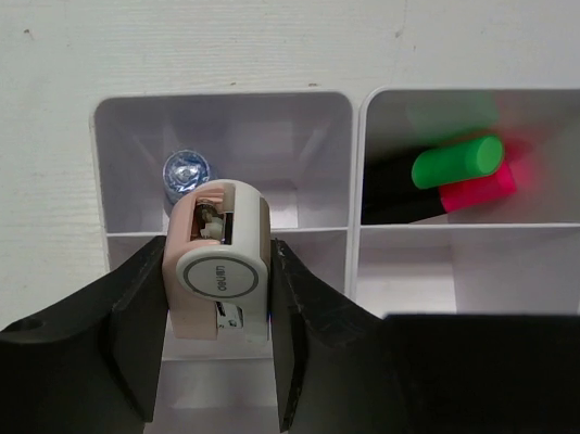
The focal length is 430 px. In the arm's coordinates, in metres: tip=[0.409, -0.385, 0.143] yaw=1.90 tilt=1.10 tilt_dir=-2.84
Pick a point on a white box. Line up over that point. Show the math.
White box: pixel (222, 102)
Going straight down, the gripper lands at: (219, 248)
Offset right in the picture ≈ 0.001 m
Offset up in the picture ≈ 0.052 m
Picture right, in the arm's axes = (cos(yaw), sin(yaw)) = (cos(1.90), sin(1.90)) = (-0.323, 0.946)
Picture up, in the arm's axes = (-sin(yaw), cos(yaw)) = (-0.946, -0.323)
Move = offset right · picture right + offset up · picture up = 0.001 · (-0.323, 0.946) + 0.052 · (-0.946, -0.323) = (-0.050, -0.016) m
Goal = tip + move = (0.409, -0.385) + (-0.050, -0.016) = (0.359, -0.401) m
Length of the move = √((-0.050)² + (-0.016)²) = 0.052 m
Lined up before moving (within 0.02 m)? 0.052 ≥ 0.02, so no
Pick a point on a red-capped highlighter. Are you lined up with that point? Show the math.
Red-capped highlighter: pixel (479, 189)
Going straight down, the gripper lands at: (219, 248)
Offset right in the picture ≈ 0.127 m
Offset up in the picture ≈ 0.034 m
Picture right, in the arm's axes = (cos(yaw), sin(yaw)) = (cos(1.90), sin(1.90)) = (-0.323, 0.946)
Picture up, in the arm's axes = (-sin(yaw), cos(yaw)) = (-0.946, -0.323)
Move = offset right · picture right + offset up · picture up = 0.127 · (-0.323, 0.946) + 0.034 · (-0.946, -0.323) = (-0.073, 0.109) m
Goal = tip + move = (0.409, -0.385) + (-0.073, 0.109) = (0.336, -0.276) m
Length of the move = √((-0.073)² + 0.109²) = 0.131 m
Lined up (within 0.02 m)? 0.131 ≥ 0.02, so no
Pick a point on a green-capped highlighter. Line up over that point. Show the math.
Green-capped highlighter: pixel (456, 162)
Going straight down, the gripper lands at: (219, 248)
Offset right in the picture ≈ 0.105 m
Offset up in the picture ≈ 0.040 m
Picture right, in the arm's axes = (cos(yaw), sin(yaw)) = (cos(1.90), sin(1.90)) = (-0.323, 0.946)
Picture up, in the arm's axes = (-sin(yaw), cos(yaw)) = (-0.946, -0.323)
Move = offset right · picture right + offset up · picture up = 0.105 · (-0.323, 0.946) + 0.040 · (-0.946, -0.323) = (-0.072, 0.086) m
Goal = tip + move = (0.409, -0.385) + (-0.072, 0.086) = (0.337, -0.299) m
Length of the move = √((-0.072)² + 0.086²) = 0.112 m
Lined up before moving (within 0.02 m)? 0.112 ≥ 0.02, so no
